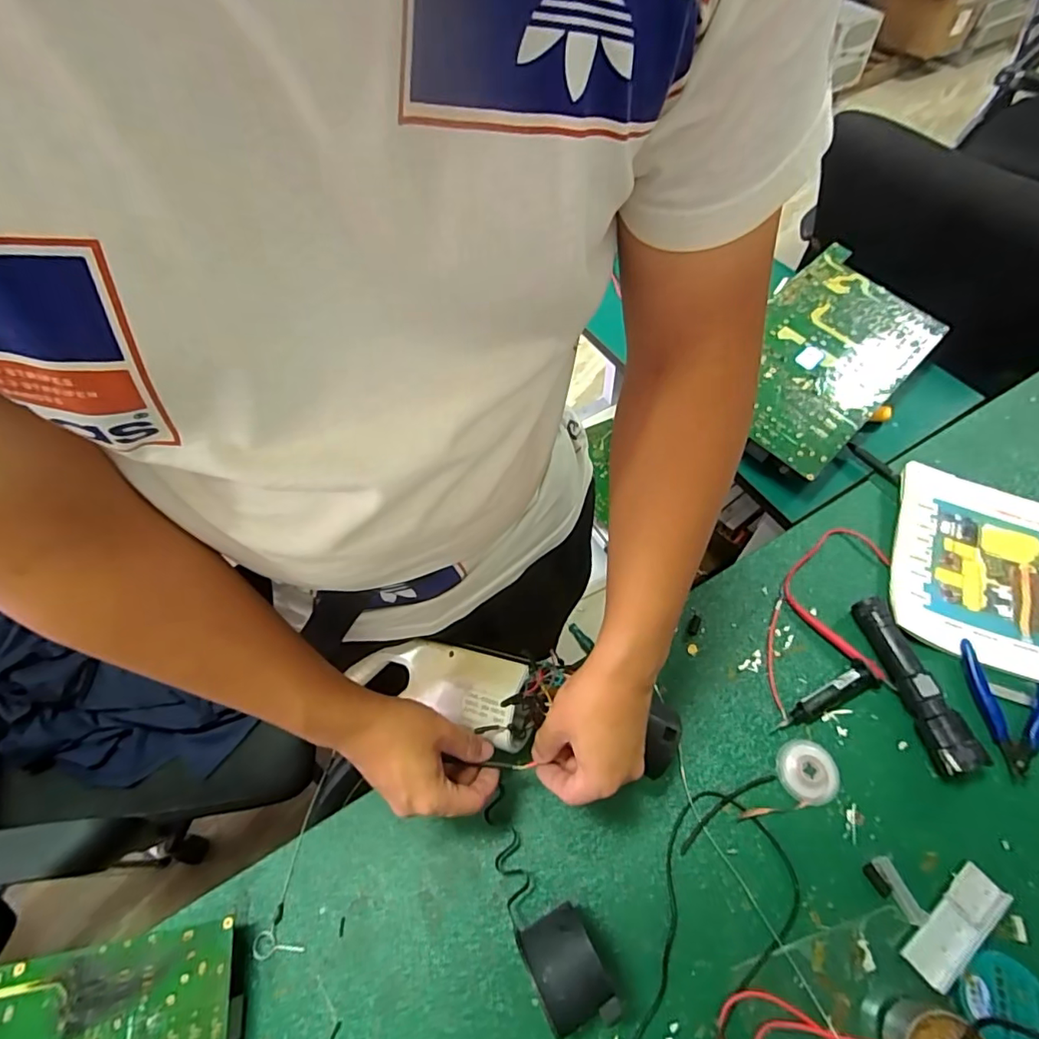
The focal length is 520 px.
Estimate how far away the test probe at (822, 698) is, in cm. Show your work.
Edges: (776, 728), (874, 675)
True span ≈ 10.6 cm
Apparent span = √((874 - 776)² + (728 - 675)²) = 111 px
Distance from the camera = focal length · true span / apparent span = 520 · 10.6 / 111 = 49.7 cm
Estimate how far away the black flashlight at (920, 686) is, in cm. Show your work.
Edges: (863, 599), (970, 777)
True span ≈ 19.8 cm
Apparent span = √((970 - 863)² + (777 - 599)²) = 208 px
Distance from the camera = focal length · true span / apparent span = 520 · 19.8 / 208 = 49.5 cm
